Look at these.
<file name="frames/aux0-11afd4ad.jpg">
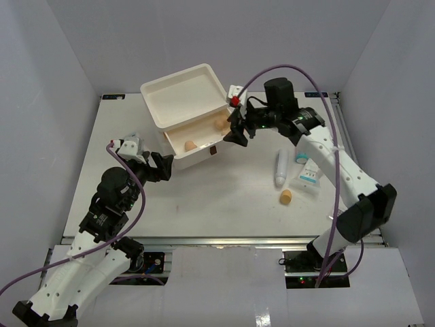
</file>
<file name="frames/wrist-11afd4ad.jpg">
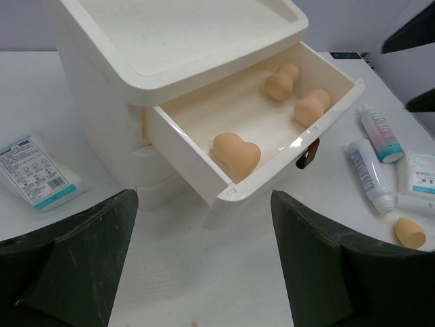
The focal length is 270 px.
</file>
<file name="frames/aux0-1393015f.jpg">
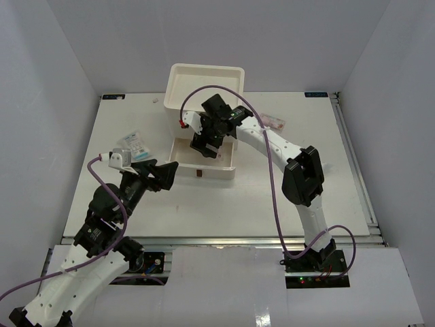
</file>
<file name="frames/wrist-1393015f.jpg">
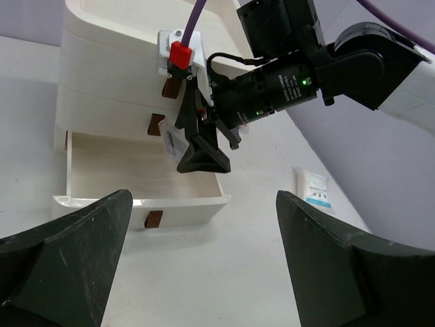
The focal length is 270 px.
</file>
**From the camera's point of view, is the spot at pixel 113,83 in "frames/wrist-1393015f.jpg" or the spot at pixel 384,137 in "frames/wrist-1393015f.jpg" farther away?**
The spot at pixel 384,137 in "frames/wrist-1393015f.jpg".

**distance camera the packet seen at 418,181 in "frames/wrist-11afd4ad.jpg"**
52.0 centimeters.

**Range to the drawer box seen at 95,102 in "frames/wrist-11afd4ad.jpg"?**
31.7 centimeters.

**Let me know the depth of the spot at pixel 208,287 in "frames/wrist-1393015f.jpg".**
42.7 centimeters.

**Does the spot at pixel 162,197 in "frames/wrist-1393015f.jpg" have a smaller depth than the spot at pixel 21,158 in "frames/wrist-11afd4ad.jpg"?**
No.

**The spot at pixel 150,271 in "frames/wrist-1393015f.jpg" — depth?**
40.1 centimeters.

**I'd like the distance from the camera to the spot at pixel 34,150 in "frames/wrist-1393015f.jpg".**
42.8 centimeters.

